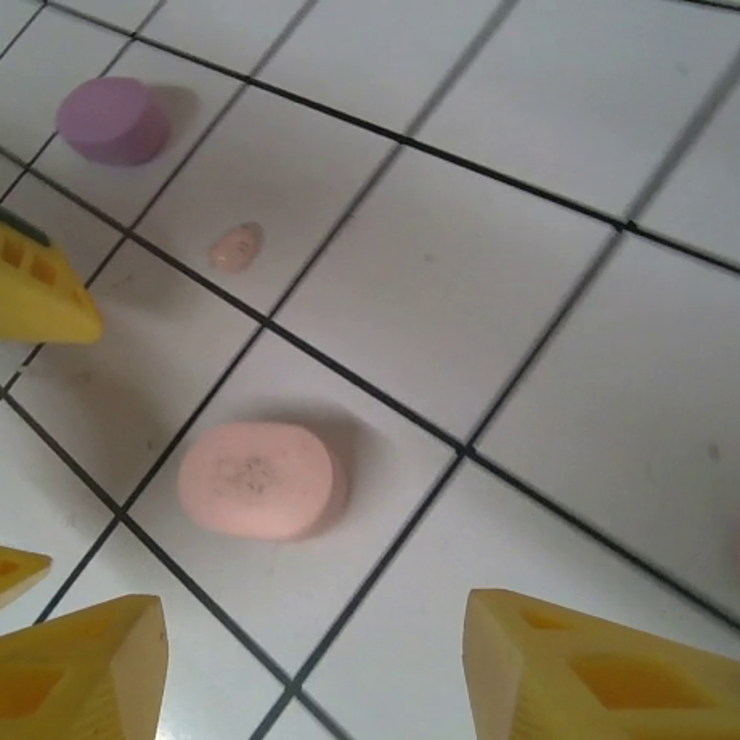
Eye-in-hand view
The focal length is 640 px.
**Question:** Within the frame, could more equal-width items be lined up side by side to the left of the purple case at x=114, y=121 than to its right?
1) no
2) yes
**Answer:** 1

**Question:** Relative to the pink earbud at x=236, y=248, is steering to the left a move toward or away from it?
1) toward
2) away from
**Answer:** 1

